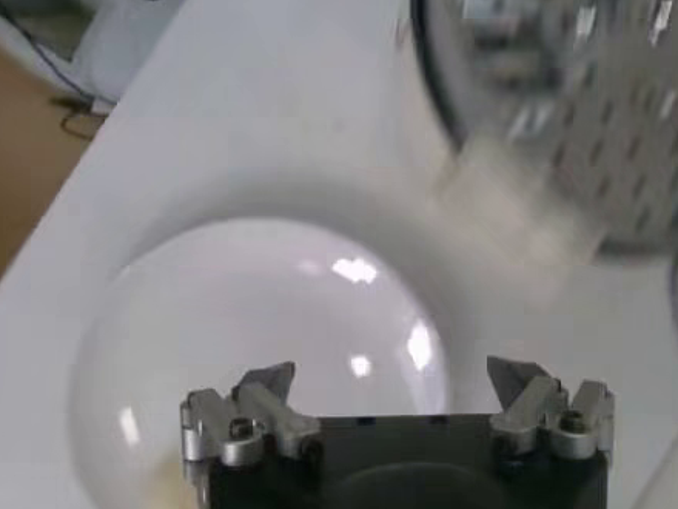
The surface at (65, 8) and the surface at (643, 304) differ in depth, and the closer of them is the surface at (643, 304).
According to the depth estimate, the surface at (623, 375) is 46 cm from the camera.
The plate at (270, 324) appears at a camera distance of 44 cm.
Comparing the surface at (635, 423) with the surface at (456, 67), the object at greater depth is the surface at (635, 423).
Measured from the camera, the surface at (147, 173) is 44 cm away.
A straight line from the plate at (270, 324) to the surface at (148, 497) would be 18 cm long.
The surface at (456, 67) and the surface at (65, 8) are 103 cm apart.
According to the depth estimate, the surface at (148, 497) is 44 cm from the camera.
